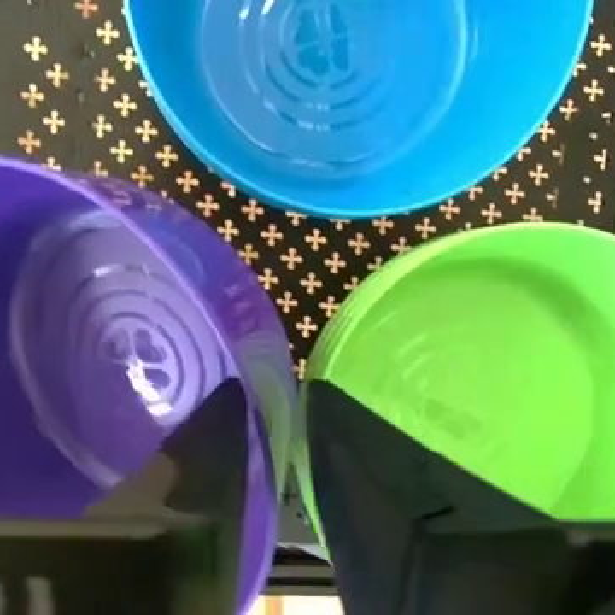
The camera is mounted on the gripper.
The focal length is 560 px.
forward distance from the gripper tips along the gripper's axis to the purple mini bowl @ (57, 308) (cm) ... 4.4
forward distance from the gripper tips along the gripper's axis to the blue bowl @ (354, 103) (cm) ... 11.6
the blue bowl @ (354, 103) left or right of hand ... right
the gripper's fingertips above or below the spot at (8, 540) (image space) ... above
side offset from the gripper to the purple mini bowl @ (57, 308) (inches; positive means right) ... -2.3
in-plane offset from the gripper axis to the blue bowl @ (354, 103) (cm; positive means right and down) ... 3.3, -5.8
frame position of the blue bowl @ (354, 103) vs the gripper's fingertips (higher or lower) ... higher
